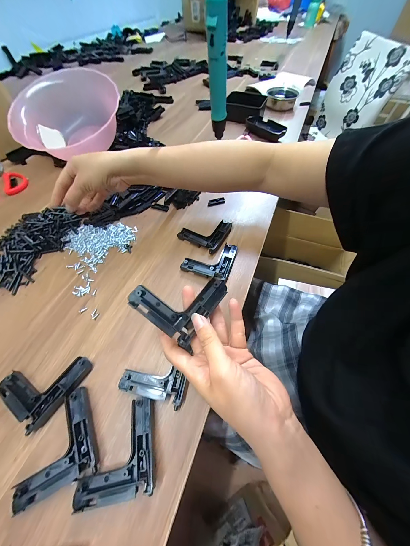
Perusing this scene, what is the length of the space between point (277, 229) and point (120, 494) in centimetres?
87.5

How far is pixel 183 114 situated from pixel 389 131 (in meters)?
0.561

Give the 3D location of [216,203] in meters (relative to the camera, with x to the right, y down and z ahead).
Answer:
(0.022, -0.139, 0.390)

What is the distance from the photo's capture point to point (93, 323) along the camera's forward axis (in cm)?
26.5

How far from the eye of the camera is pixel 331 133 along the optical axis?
114.6 cm

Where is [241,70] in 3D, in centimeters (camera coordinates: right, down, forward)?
(15.7, -87.8, 84.1)

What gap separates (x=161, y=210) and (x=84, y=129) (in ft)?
0.976

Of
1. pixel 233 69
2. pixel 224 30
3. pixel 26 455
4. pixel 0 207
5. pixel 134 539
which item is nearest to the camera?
pixel 134 539

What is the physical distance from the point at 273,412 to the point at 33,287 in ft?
1.167

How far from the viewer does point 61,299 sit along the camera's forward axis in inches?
11.14

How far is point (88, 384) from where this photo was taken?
229 millimetres

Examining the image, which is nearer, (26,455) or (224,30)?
(26,455)

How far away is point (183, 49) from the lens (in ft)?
3.389

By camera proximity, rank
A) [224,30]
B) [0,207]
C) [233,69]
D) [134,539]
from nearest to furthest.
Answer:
[134,539], [224,30], [0,207], [233,69]

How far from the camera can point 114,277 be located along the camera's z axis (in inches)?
12.04

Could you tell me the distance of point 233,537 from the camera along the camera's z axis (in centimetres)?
50.4

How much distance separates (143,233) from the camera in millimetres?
354

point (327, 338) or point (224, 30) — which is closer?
point (327, 338)

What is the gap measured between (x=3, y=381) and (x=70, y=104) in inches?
20.76

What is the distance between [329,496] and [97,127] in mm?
689

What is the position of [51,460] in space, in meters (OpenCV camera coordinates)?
(-0.149, 0.183, 0.190)

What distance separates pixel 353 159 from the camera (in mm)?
199

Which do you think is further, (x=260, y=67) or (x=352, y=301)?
(x=260, y=67)
